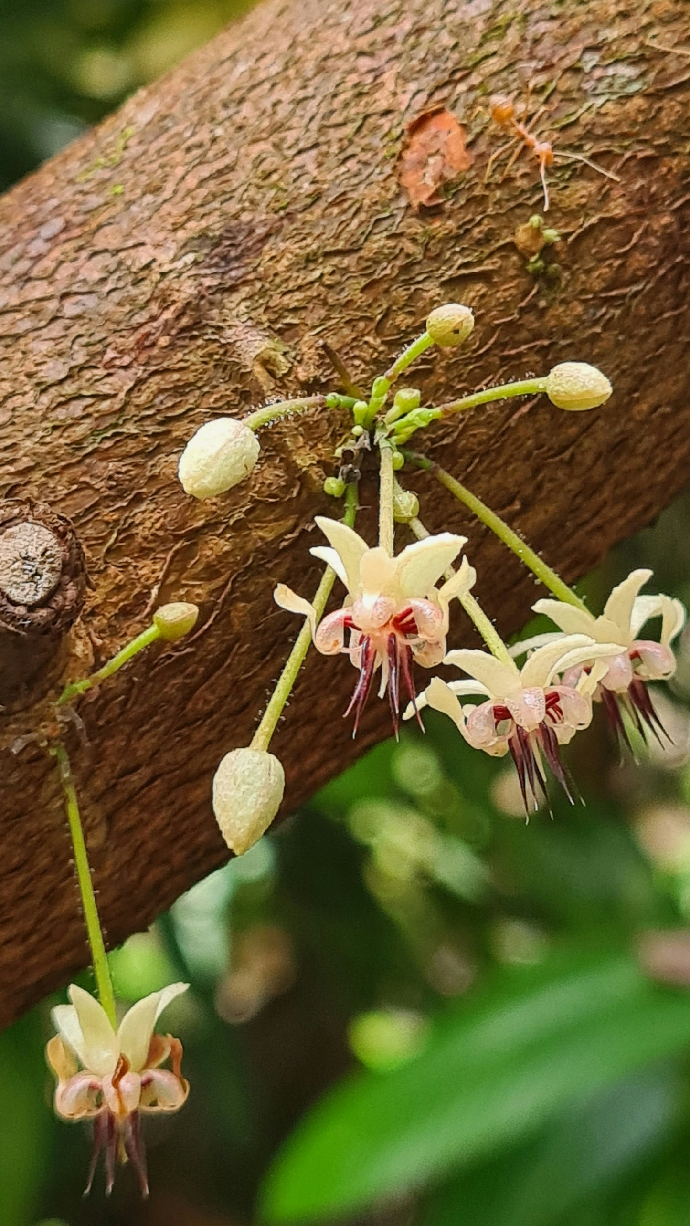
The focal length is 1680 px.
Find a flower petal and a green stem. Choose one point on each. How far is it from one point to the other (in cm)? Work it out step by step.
Flower petal: at (144, 1024), depth ≈ 10.5 cm
Green stem: at (85, 885), depth ≈ 10.7 cm
Gap across the image ≈ 0.9 cm
Depth gap = 10.7 − 10.5 = 0.2 cm
Total distance = √(gap across the image² + depth gap²) = √(0.9² + 0.2²) = 0.9 cm
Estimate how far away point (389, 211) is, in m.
0.123
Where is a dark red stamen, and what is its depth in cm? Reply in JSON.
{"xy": [362, 682], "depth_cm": 10.0}
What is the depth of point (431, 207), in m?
0.123
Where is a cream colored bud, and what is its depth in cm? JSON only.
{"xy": [247, 796], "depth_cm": 10.2}
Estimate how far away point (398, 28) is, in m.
0.129
